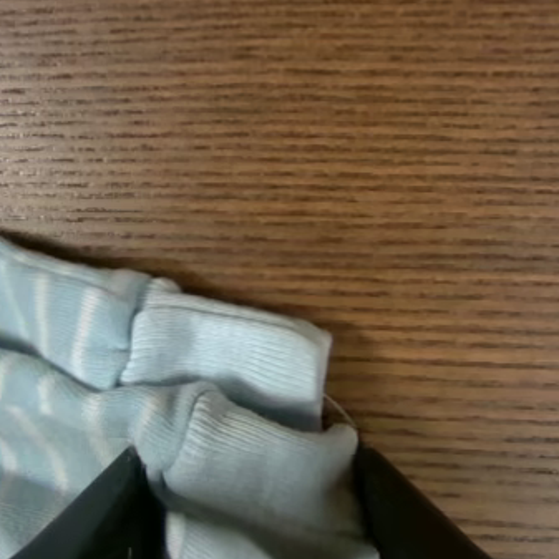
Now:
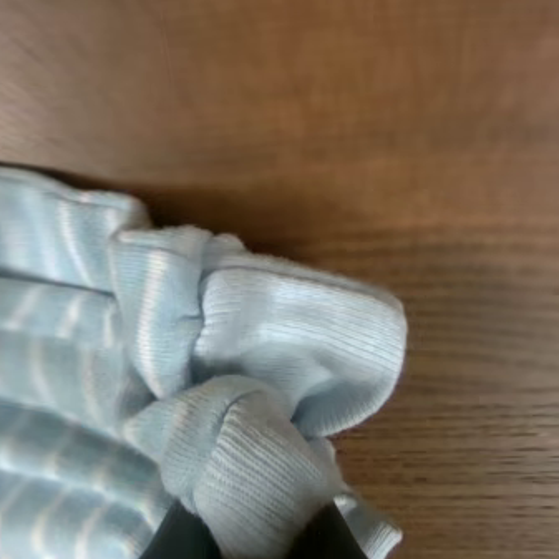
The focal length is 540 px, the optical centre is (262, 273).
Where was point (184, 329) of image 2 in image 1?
moved
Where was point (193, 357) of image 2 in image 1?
moved
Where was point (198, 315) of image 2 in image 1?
moved
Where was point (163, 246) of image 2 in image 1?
moved
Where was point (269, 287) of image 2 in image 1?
moved
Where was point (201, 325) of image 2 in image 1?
moved
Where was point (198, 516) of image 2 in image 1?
on the gripper
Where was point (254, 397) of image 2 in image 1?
moved
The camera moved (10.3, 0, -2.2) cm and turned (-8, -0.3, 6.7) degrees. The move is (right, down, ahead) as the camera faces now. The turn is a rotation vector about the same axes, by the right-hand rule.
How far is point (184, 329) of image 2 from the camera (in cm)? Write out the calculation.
Match in image 1: it moved, so can't triangulate
Depth by eye: about 9.4 cm
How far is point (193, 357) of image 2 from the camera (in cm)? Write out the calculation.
Match in image 1: it moved, so can't triangulate
Depth by eye: about 9.5 cm
